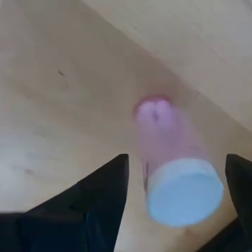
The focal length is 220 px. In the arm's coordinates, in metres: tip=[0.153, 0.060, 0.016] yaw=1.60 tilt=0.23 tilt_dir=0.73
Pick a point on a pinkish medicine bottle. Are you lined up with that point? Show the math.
Pinkish medicine bottle: pixel (175, 171)
Going straight down, the gripper lands at: (170, 133)
Gap right in the picture ~ -0.009 m (as if seen from straight overhead; perspective puts the point's pixel right of the landing spot)
Gap up in the picture ~ 0.016 m (as if seen from straight overhead; perspective puts the point's pixel below the landing spot)
Picture right, in the arm's axes = (cos(yaw), sin(yaw)) = (cos(1.60), sin(1.60)) = (-0.029, 1.000)
Picture up, in the arm's axes = (-sin(yaw), cos(yaw)) = (-1.000, -0.029)
Move = gap right * picture right + gap up * picture up = -0.009 * (-0.029, 1.000) + 0.016 * (-1.000, -0.029) = (-0.016, -0.009) m
Goal = tip + move = (0.153, 0.060) + (-0.016, -0.009) = (0.137, 0.051) m
Distance to move = sqrt((-0.016)**2 + (-0.009)**2) = 0.018 m
Lined up (within 0.02 m)? 0.018 < 0.02, so yes
